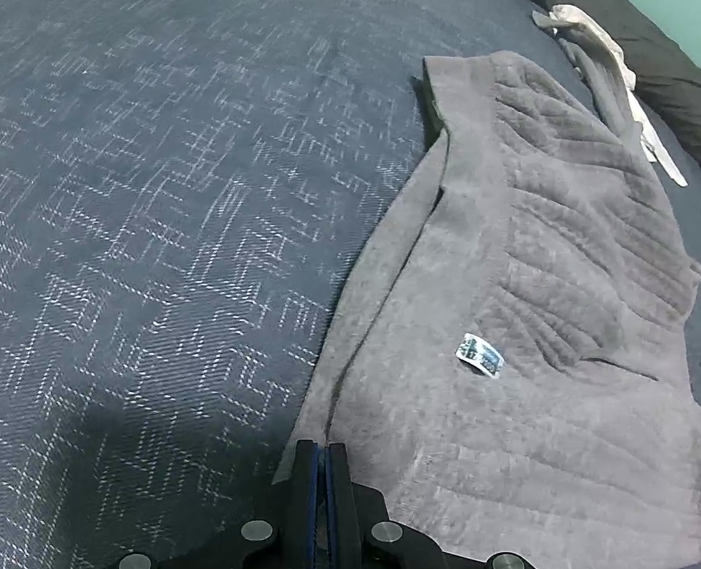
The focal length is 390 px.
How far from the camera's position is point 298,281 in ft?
0.504

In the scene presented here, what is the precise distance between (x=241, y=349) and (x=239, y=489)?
4.9 centimetres

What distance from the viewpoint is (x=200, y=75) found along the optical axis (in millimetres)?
183

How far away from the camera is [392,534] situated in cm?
6.9

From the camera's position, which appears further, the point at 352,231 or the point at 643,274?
the point at 643,274

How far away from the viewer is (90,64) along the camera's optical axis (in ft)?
0.523

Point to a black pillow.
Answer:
(655, 46)

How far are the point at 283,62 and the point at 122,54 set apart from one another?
9.6cm

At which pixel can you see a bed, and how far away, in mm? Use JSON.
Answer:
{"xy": [60, 231], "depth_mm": 121}

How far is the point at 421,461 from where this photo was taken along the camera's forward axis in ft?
0.411

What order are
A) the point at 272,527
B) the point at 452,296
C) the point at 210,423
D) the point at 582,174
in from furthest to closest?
the point at 582,174
the point at 452,296
the point at 210,423
the point at 272,527

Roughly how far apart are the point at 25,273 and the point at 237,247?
0.280ft

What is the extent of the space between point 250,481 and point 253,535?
51mm

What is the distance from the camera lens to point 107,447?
0.098 meters

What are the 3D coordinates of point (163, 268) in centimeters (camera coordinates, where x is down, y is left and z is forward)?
(-0.8, 6.8, 13.3)

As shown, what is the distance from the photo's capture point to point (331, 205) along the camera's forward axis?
17.7cm

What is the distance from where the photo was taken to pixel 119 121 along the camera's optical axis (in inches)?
5.97

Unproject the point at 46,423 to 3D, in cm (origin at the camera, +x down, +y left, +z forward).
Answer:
(4.1, 9.7, 9.2)

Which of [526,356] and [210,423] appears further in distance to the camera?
[526,356]
